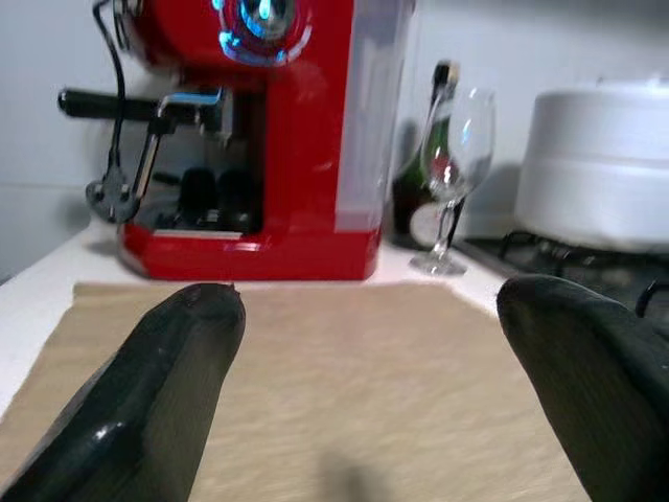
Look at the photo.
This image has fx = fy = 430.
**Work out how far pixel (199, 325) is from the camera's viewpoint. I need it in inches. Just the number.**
2.9

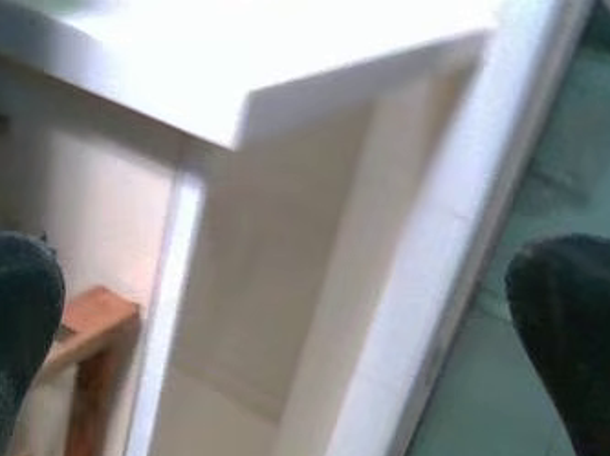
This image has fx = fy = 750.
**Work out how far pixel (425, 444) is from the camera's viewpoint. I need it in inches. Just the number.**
48.8

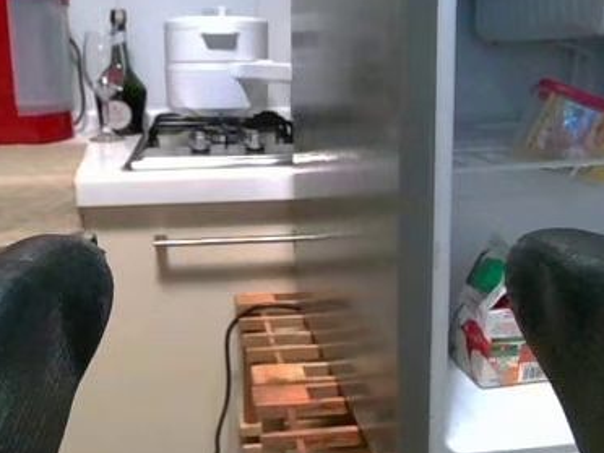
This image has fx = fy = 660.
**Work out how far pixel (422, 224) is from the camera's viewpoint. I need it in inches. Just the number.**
16.5

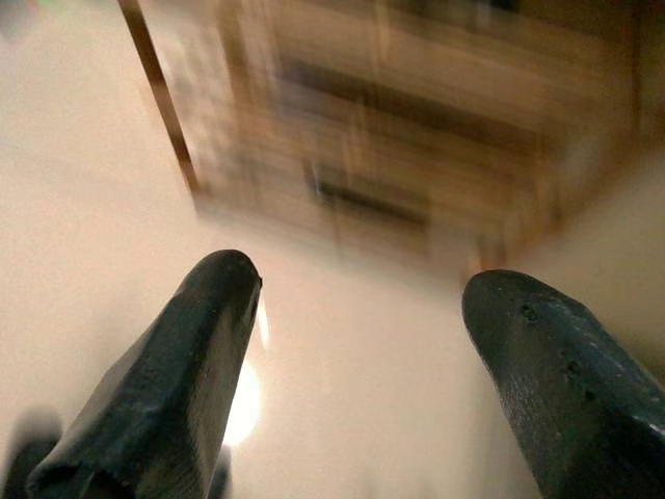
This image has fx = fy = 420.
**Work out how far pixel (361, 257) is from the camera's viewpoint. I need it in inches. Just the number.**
33.6

